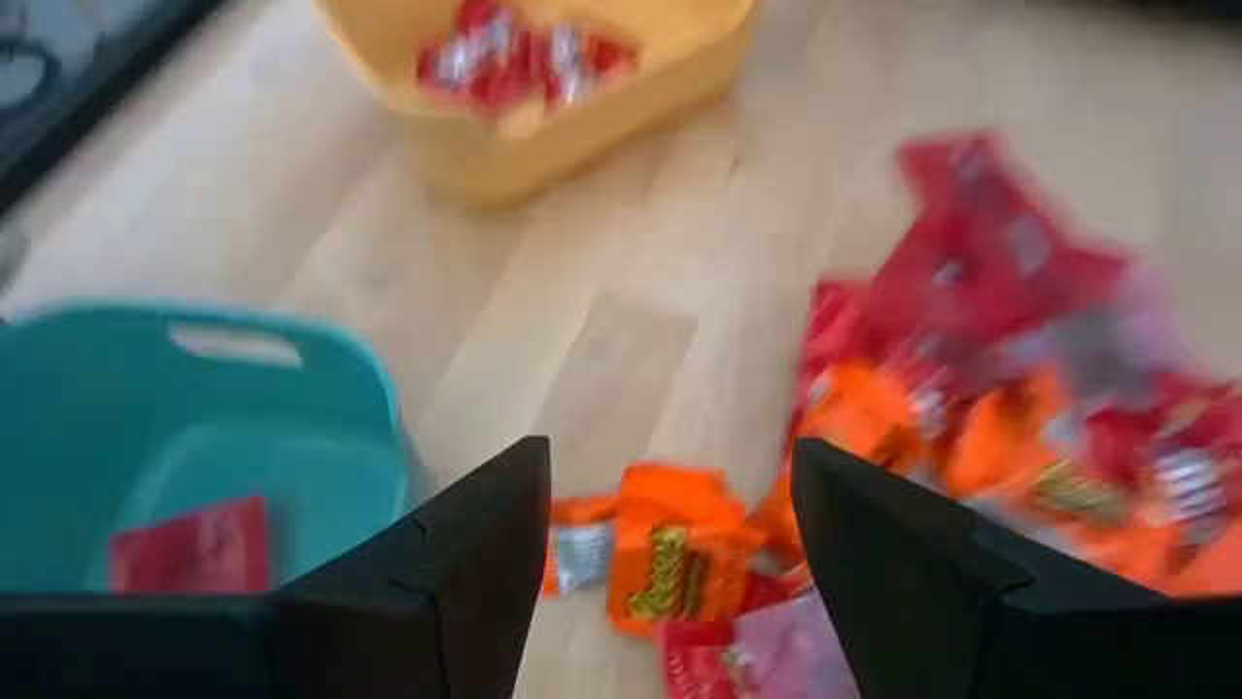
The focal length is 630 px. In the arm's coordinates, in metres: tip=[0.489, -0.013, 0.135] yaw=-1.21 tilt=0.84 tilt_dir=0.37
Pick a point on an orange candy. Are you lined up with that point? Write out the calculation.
Orange candy: at (668, 564)
Going straight down, the gripper lands at: (663, 570)
Offset right in the image ~ 0.002 m
Offset up in the image ~ 0.002 m
Image right, in the arm's axes = (cos(yaw), sin(yaw)) = (cos(-1.21), sin(-1.21)) = (0.353, -0.936)
Image up, in the arm's axes = (-sin(yaw), cos(yaw)) = (0.936, 0.353)
Move = offset right * image right + offset up * image up = 0.002 * (0.353, -0.936) + 0.002 * (0.936, 0.353) = (0.003, -0.001) m
Goal = tip + move = (0.489, -0.013) + (0.003, -0.001) = (0.492, -0.014) m
Distance to move = sqrt(0.003**2 + (-0.001)**2) = 0.003 m
Lined up (within 0.02 m)? 0.003 < 0.02, so yes
